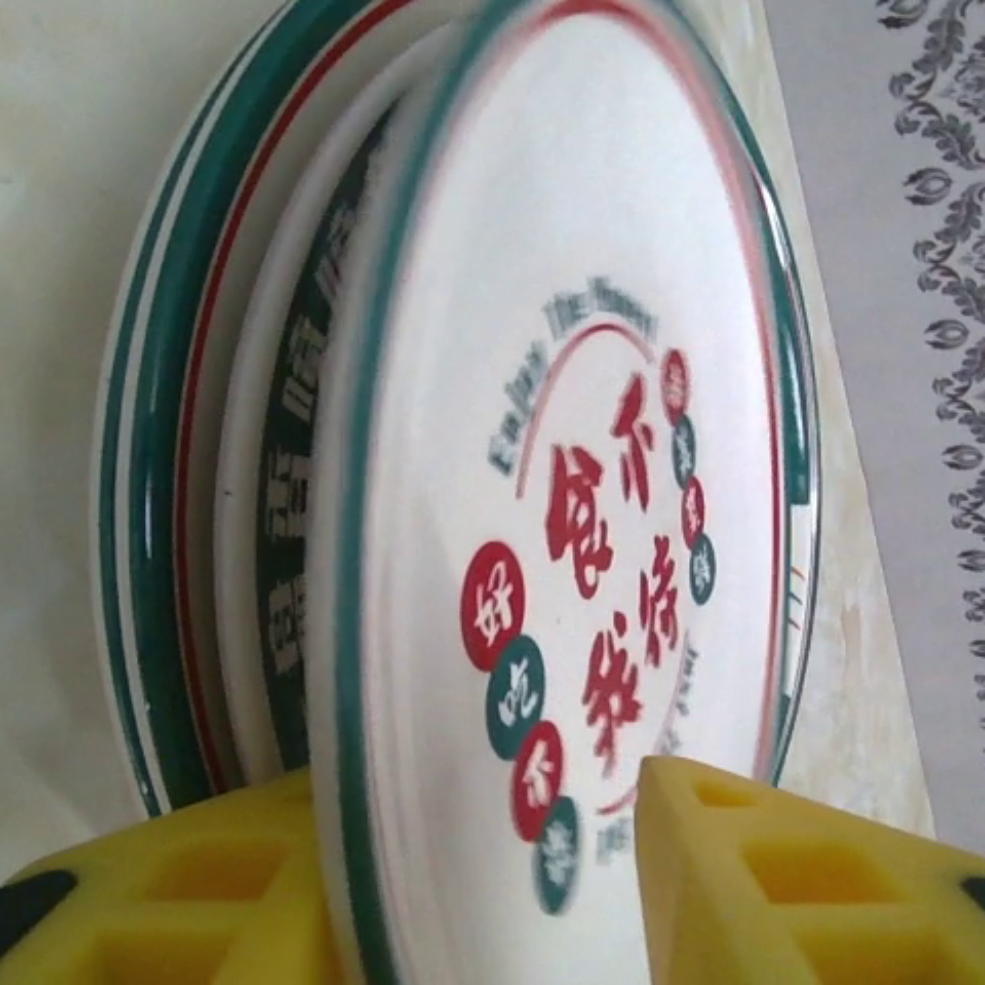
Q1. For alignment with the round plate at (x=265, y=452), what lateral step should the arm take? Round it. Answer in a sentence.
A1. Lining my fingers up with the round plate at (x=265, y=452) takes a sideways move of 3cm left.

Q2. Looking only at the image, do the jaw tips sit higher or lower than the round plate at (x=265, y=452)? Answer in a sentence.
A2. The jaw tips are lower in the image.

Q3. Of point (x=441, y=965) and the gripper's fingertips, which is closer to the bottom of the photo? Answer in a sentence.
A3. Point (x=441, y=965) is closer to the bottom edge than the gripper's fingertips.

